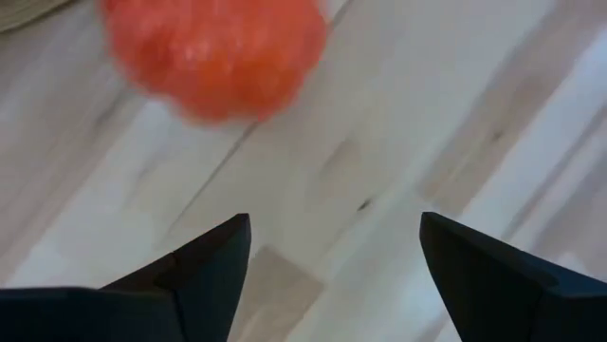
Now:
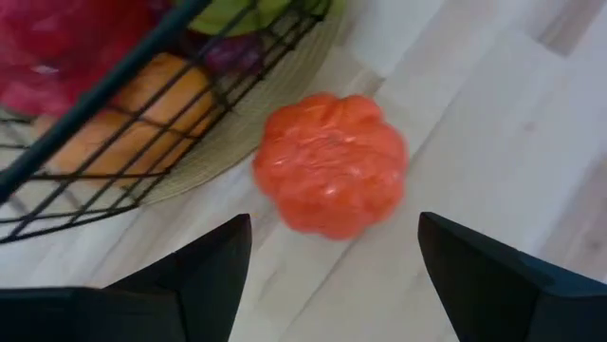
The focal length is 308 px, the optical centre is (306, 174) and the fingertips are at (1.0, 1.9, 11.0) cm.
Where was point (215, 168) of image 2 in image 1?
[29, 8]
